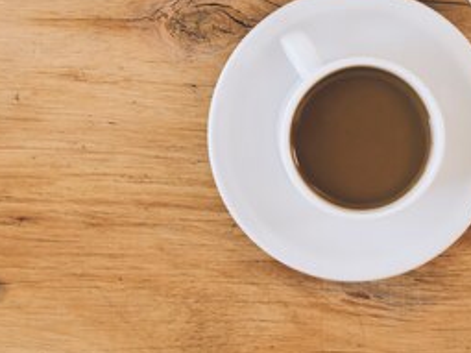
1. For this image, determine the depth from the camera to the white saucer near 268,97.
913 mm.
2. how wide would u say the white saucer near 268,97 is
158 mm.
